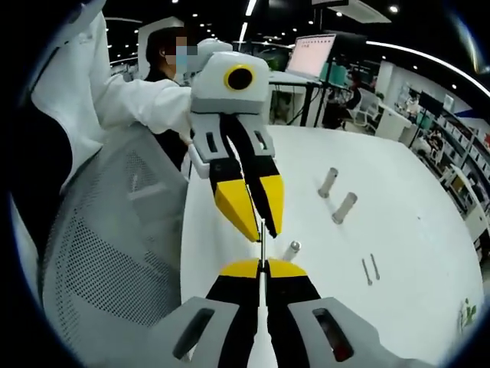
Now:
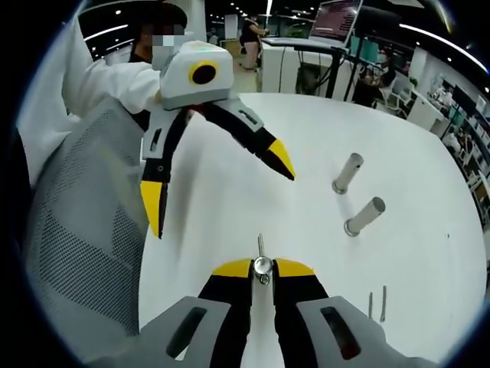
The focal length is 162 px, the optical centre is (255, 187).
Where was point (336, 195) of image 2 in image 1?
[322, 199]
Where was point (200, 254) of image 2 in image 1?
[234, 248]
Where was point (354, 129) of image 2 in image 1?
[328, 150]
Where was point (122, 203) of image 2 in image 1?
[151, 216]
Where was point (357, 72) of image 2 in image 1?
[326, 95]
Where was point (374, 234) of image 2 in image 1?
[354, 222]
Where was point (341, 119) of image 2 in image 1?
[317, 143]
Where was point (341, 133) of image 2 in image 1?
[319, 154]
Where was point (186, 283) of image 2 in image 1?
hidden
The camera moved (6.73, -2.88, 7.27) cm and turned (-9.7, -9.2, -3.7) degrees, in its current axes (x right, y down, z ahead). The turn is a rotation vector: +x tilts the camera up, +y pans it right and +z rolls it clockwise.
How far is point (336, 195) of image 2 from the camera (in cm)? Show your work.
Same point in image 1: (322, 199)
Lens distortion: too large to triangulate
Estimated depth ≈ 21.8 cm
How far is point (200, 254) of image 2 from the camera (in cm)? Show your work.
Same point in image 1: (234, 248)
Lens distortion: too large to triangulate
Estimated depth ≈ 17.1 cm
